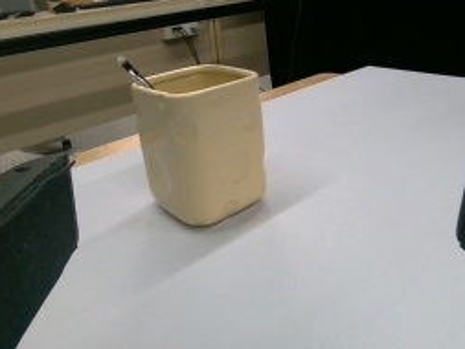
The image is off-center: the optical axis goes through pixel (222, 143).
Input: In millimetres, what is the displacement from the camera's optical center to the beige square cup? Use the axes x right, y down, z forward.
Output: (-16, -20, 275)
